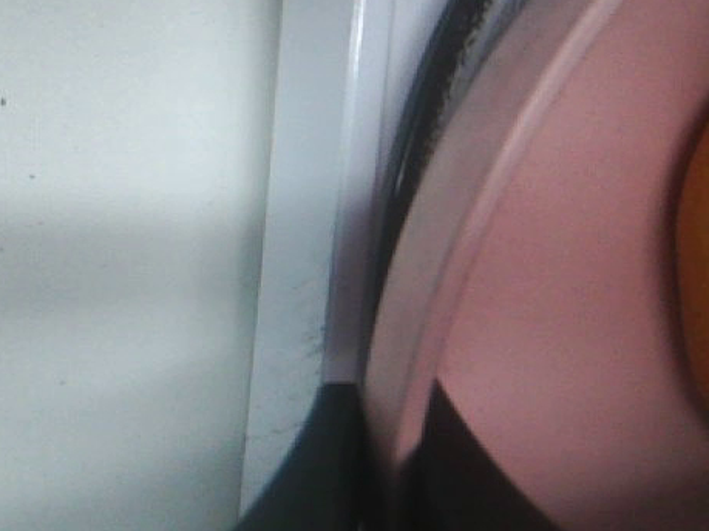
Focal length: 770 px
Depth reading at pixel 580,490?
137 millimeters
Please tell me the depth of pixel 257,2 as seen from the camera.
174 millimeters
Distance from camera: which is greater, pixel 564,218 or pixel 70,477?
pixel 70,477
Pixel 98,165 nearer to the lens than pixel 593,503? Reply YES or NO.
NO
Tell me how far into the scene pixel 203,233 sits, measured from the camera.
176 millimeters
